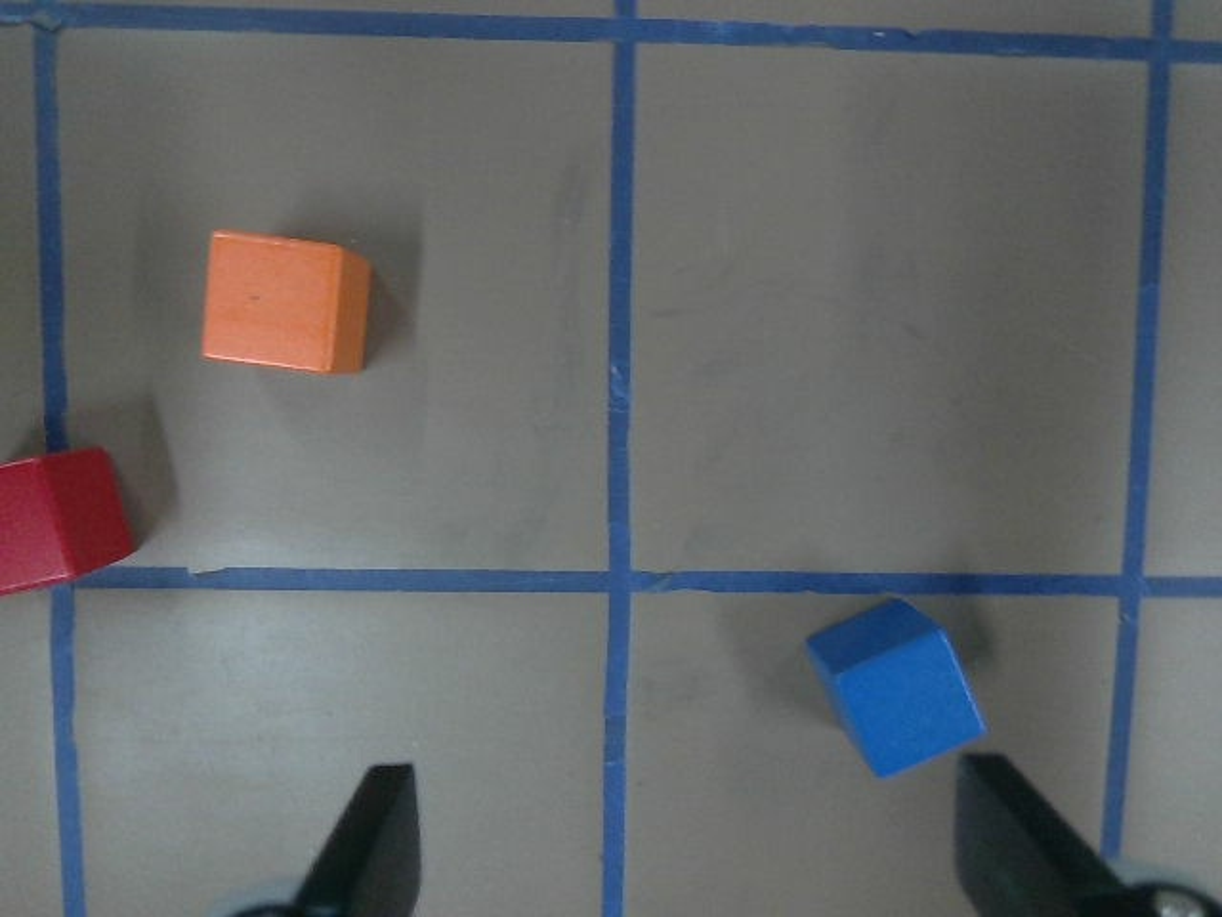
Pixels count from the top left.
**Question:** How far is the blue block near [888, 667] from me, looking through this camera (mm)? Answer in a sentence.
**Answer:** Measured from the camera, the blue block near [888, 667] is 358 millimeters away.

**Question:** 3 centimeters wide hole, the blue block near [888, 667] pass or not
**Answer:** no

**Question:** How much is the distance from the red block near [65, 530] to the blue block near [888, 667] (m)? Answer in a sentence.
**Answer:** The Euclidean distance from the red block near [65, 530] to the blue block near [888, 667] measures 0.330 meters.

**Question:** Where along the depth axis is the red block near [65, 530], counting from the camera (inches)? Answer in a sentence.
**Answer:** From the lens, the red block near [65, 530] is about 13.6 inches away.

